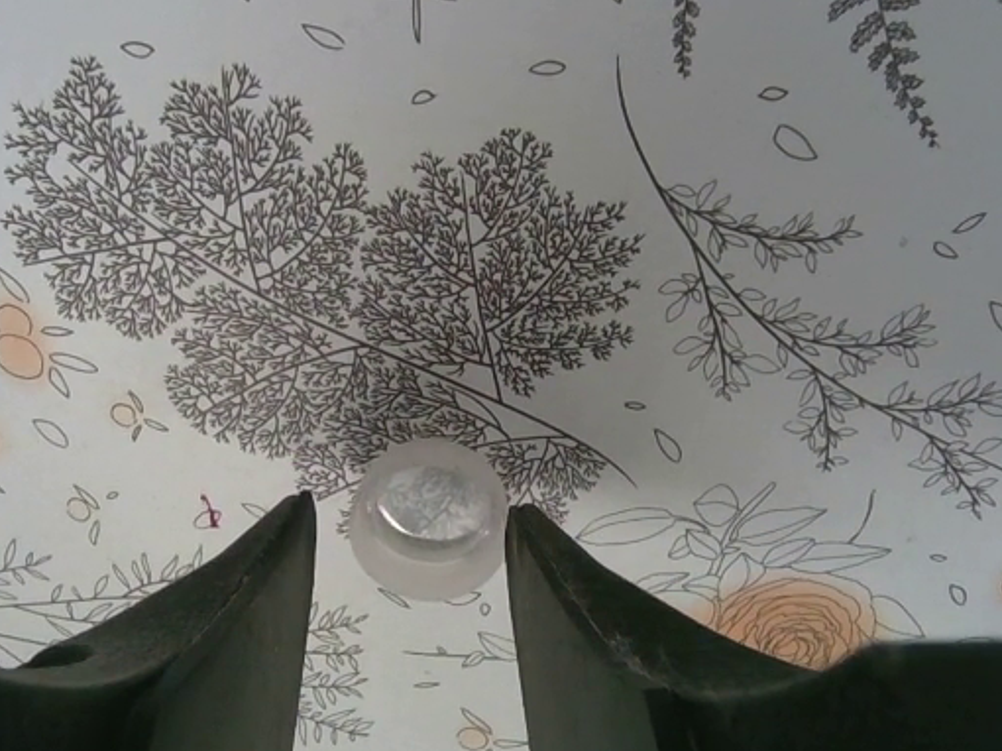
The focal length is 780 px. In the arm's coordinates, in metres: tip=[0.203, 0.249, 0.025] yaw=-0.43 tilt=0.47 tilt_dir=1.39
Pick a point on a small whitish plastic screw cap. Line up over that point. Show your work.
Small whitish plastic screw cap: pixel (429, 502)
Where the gripper would land: (418, 481)
Error right in the image ≈ 0.002 m
Error up in the image ≈ -0.005 m
Image right, in the arm's axes = (cos(yaw), sin(yaw)) = (cos(-0.43), sin(-0.43)) = (0.909, -0.417)
Image up, in the arm's axes = (-sin(yaw), cos(yaw)) = (0.417, 0.909)
Move = error right × image right + error up × image up = 0.002 × (0.909, -0.417) + (-0.005) × (0.417, 0.909) = (0.000, -0.005) m
Goal = tip + move = (0.203, 0.249) + (0.000, -0.005) = (0.203, 0.244) m
Length of the move = √(0.000² + (-0.005)²) = 0.005 m
Lined up before moving (within 0.02 m)? 0.005 < 0.02, so yes
